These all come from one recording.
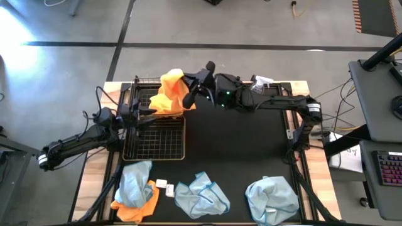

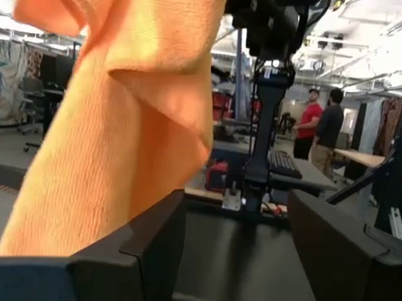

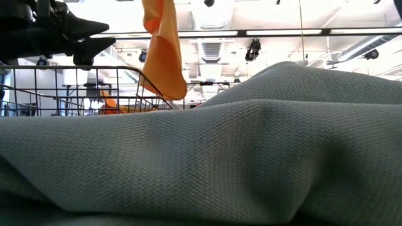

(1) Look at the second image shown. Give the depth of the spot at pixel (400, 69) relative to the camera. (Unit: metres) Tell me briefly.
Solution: I'd say 4.44 meters.
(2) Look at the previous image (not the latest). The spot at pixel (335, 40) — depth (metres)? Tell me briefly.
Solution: The depth is 4.82 meters.
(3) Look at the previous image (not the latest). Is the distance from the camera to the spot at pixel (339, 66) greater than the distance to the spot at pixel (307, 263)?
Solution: Yes
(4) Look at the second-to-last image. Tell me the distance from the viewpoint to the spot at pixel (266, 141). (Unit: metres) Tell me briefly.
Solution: Somewhere near 0.70 meters.
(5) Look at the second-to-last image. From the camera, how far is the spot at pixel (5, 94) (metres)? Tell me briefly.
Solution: 4.59 meters, roughly.
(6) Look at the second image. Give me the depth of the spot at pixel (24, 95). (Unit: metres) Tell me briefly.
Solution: Maybe 4.85 meters.
